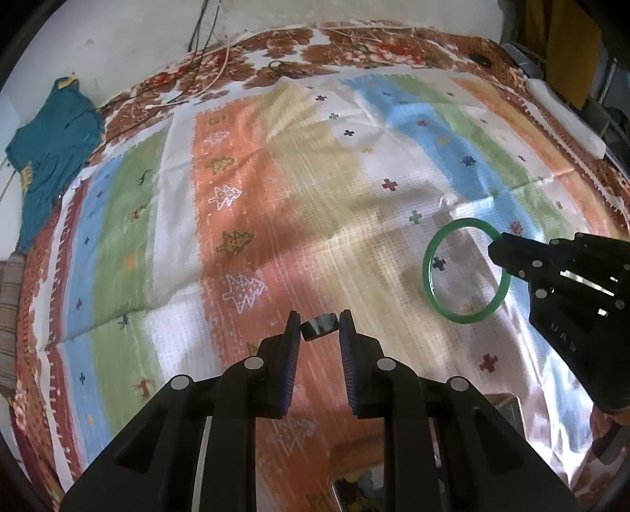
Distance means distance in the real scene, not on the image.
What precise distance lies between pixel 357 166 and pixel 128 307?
12.71 inches

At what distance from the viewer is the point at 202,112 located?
37.8 cm

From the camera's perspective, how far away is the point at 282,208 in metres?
0.26

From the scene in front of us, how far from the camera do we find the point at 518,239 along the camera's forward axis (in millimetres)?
124

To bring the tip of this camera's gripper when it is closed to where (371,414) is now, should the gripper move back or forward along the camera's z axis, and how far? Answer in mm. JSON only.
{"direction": "back", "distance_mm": 71}

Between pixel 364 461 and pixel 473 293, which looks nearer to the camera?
pixel 364 461

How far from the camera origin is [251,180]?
284 mm

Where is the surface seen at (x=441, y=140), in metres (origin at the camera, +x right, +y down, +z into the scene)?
(0.192, -0.188, 0.312)

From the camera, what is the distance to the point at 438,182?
27.0cm

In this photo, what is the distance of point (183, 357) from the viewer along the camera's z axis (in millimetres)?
190

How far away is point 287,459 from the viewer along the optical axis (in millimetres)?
149

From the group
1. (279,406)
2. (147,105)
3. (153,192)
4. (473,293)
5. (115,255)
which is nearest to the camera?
(279,406)

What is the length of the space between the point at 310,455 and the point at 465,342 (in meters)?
0.17

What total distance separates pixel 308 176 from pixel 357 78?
34.9 cm

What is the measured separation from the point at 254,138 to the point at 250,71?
1.083ft

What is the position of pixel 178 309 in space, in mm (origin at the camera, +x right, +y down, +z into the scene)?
(-137, 49, 203)

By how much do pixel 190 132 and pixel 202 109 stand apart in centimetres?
9.4

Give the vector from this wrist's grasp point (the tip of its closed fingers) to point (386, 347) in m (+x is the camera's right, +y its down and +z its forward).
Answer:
(0.059, 0.041, 0.065)

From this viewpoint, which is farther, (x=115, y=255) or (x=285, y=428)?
(x=115, y=255)

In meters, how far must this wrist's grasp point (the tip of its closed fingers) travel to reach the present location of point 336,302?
0.09

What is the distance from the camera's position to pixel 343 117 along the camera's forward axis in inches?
13.32

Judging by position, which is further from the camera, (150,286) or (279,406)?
(150,286)

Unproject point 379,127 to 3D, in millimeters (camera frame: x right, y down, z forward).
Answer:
(92, -203, 325)

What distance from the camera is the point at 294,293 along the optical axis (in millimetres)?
220

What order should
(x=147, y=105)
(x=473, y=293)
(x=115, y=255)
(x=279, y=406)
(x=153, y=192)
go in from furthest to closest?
(x=147, y=105)
(x=153, y=192)
(x=115, y=255)
(x=473, y=293)
(x=279, y=406)

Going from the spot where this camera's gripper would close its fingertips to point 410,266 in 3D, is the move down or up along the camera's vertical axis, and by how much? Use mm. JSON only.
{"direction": "up", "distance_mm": 28}

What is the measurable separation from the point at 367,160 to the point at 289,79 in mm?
318
